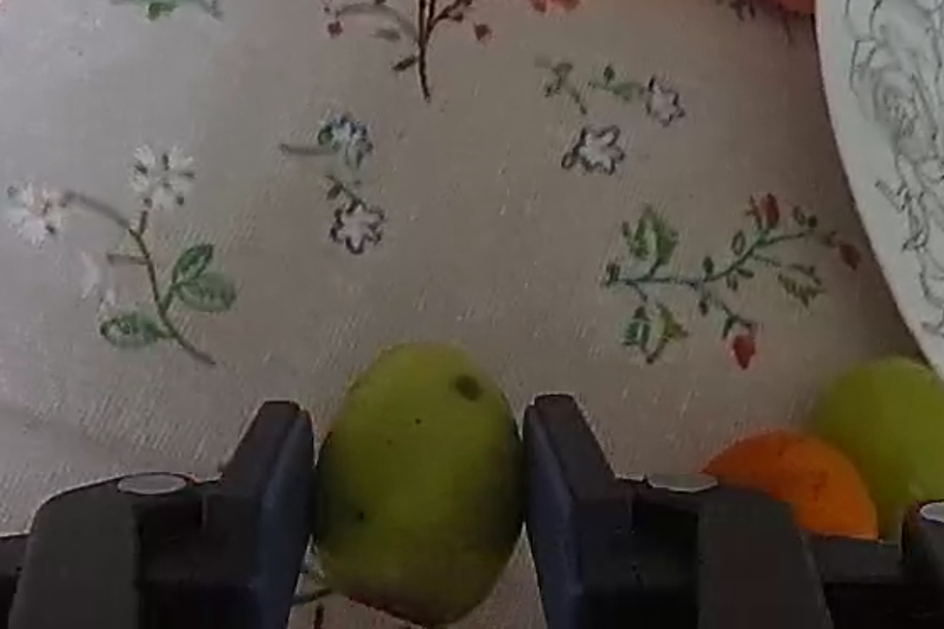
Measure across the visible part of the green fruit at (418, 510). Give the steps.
Real span ≈ 3.2 cm
Edge pixels: (418, 344), (418, 623)
Apparent span = 623 - 344 = 279 px
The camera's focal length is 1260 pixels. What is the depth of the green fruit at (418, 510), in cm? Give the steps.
Depth = focal length · real span / apparent span = 1260 · 3.2 / 279 = 14.5 cm
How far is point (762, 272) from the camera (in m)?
0.222
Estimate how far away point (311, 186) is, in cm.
20.8
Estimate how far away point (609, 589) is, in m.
0.098
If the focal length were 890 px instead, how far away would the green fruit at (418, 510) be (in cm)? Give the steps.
Depth = focal length · real span / apparent span = 890 · 3.2 / 279 = 10.2 cm
